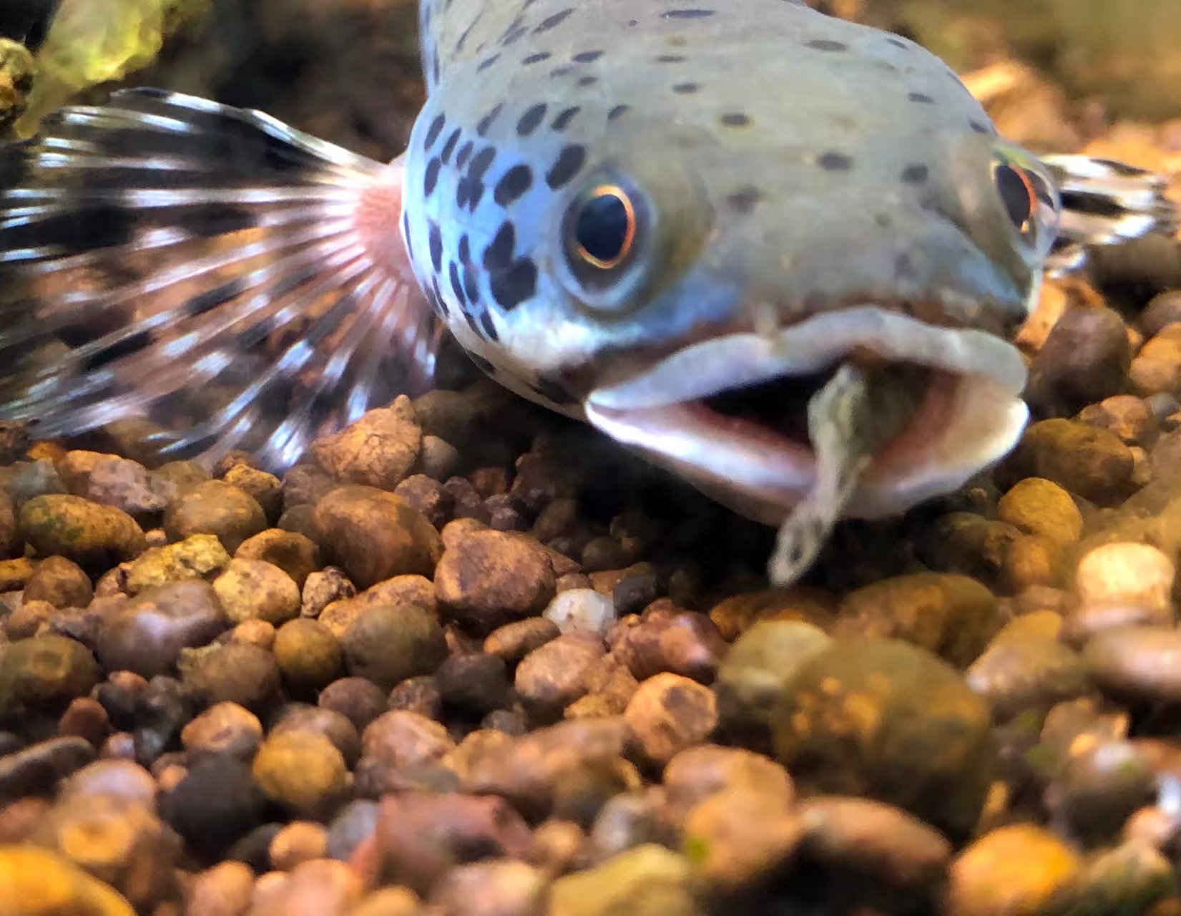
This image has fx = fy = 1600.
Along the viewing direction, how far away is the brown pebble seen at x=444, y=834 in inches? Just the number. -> 3.8
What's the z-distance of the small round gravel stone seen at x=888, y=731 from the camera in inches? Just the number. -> 3.8
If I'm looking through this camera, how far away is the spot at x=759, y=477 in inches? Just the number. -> 4.6
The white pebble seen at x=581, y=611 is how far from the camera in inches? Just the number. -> 5.2
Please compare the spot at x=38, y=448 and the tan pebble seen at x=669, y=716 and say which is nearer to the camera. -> tan pebble seen at x=669, y=716
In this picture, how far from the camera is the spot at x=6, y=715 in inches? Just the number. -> 4.6
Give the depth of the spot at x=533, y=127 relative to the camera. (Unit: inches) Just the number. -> 5.4
